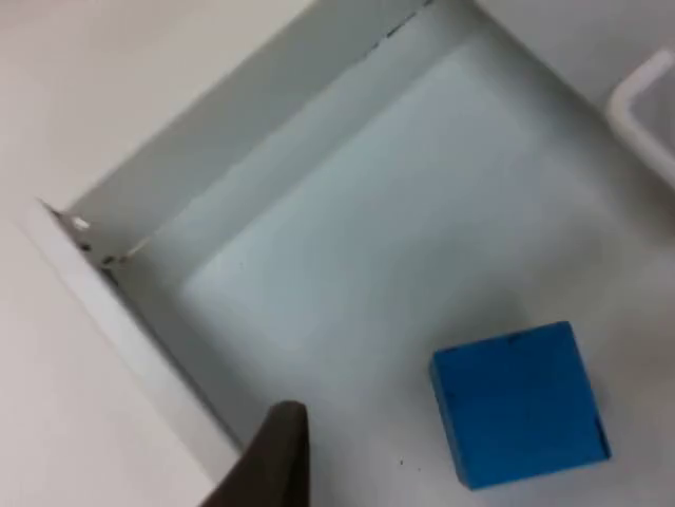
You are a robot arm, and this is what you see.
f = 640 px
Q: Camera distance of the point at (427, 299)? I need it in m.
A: Looks like 0.303 m.
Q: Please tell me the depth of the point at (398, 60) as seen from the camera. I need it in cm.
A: It's 31.8 cm away.
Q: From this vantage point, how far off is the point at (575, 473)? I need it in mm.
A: Maybe 271 mm.
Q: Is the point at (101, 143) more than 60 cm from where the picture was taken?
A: No.
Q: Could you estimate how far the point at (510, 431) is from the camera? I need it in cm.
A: Its depth is about 21.7 cm.
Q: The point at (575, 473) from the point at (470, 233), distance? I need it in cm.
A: I get 11.2 cm.
